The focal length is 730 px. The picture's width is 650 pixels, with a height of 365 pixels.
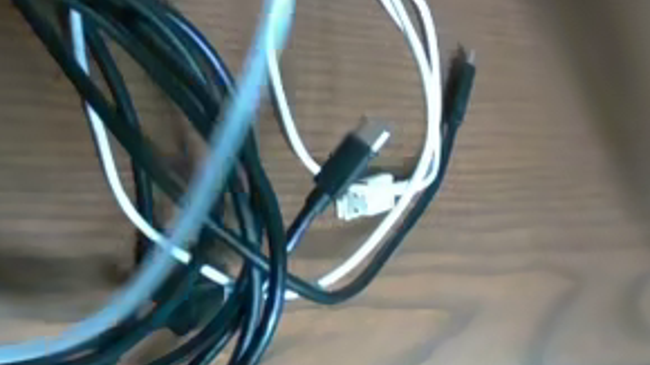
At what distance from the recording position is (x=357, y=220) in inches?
11.14

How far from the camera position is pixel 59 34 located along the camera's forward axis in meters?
0.206

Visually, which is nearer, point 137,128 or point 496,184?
point 137,128

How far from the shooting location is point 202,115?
22.7 cm

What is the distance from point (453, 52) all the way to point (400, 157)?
0.190 feet

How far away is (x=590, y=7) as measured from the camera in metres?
0.400

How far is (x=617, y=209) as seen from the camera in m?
0.414

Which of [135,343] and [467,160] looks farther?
[467,160]

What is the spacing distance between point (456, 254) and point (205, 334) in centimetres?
13.8

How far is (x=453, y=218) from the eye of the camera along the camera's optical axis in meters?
0.321

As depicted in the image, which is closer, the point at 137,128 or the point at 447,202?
the point at 137,128

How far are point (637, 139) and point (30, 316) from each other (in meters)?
0.355

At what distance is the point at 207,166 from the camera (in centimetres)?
23.1

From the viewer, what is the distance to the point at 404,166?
0.301 m

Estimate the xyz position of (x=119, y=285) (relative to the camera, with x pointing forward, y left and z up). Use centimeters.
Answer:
(21.4, 6.2, -3.1)

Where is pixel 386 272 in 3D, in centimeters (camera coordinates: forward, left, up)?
(29.2, -2.4, -3.6)

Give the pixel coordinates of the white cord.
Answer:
[272, 36]

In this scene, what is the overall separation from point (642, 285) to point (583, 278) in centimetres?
6.5
